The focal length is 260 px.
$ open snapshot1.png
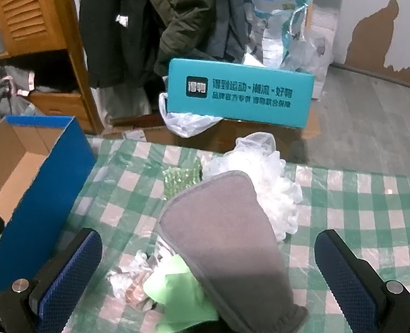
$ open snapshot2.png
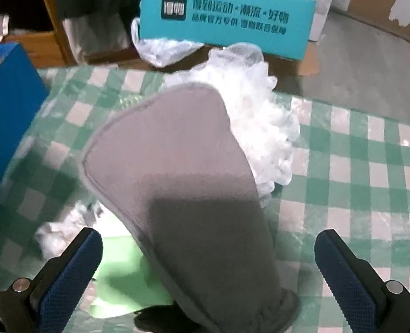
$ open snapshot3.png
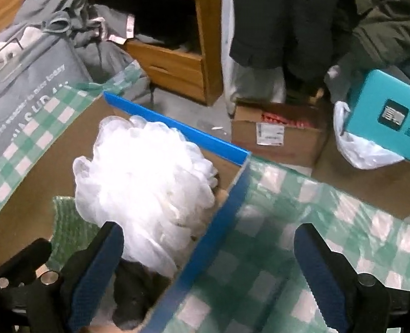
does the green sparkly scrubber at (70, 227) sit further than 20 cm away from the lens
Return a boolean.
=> True
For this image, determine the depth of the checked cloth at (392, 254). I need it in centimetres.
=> 26 cm.
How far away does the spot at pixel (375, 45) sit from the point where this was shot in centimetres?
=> 32 cm.
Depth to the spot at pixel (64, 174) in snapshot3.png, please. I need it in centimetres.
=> 32 cm.
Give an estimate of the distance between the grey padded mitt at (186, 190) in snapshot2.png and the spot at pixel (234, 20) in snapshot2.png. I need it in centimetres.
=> 41 cm.
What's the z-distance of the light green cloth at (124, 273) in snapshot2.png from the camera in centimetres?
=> 19 cm.
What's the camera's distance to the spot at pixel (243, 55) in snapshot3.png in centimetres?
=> 50 cm.
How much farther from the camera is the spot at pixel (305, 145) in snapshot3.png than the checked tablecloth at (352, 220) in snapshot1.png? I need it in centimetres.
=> 31 cm.
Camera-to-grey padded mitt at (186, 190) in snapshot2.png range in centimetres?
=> 16 cm.
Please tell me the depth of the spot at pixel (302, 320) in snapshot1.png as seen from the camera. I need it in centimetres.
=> 23 cm.
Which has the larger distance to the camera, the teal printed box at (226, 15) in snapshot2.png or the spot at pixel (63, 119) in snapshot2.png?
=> The teal printed box at (226, 15) in snapshot2.png.
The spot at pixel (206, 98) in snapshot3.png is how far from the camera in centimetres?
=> 88 cm.
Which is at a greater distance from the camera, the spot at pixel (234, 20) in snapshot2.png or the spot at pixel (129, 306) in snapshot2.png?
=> The spot at pixel (234, 20) in snapshot2.png.
